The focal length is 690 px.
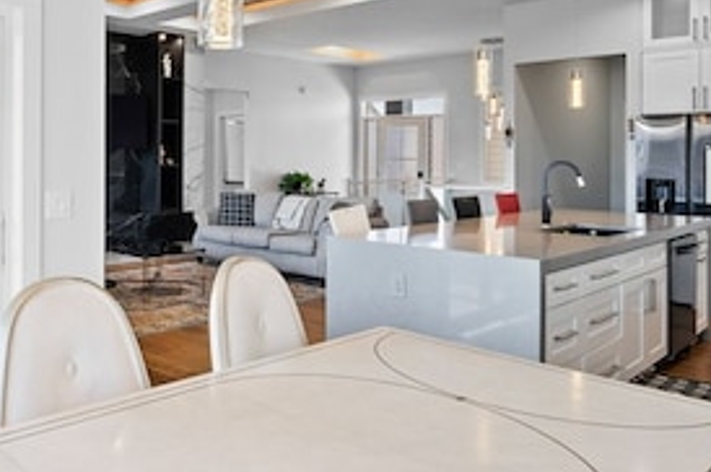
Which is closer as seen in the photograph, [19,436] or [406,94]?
[19,436]

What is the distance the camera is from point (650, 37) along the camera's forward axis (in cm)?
652

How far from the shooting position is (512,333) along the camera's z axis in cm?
320

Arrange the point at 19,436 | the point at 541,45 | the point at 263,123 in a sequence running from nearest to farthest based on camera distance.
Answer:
the point at 19,436 → the point at 541,45 → the point at 263,123

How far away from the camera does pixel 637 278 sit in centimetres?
419

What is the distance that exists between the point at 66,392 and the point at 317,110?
9617 millimetres

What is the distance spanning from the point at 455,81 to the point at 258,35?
3.42 meters

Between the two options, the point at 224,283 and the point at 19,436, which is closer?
the point at 19,436

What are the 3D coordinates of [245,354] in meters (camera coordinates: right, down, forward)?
(-0.34, 0.34, 2.05)

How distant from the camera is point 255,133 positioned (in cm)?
984

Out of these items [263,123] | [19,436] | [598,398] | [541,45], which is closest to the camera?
[19,436]

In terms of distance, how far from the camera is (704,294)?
5.38 metres

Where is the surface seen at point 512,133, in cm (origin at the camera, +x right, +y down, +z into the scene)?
(144, -105, 727)

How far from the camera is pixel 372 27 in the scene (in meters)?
8.14

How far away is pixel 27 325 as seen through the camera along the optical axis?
1597 mm

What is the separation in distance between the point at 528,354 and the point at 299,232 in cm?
470

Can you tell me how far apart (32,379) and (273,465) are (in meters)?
0.71

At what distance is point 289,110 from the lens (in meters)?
10.4

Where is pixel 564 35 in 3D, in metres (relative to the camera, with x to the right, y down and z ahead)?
(1.84, -1.91, 6.88)

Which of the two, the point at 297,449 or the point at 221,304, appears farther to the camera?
the point at 221,304

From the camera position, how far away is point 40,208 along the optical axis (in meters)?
2.57

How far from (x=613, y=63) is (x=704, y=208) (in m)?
2.00

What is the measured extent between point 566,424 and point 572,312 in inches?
73.6
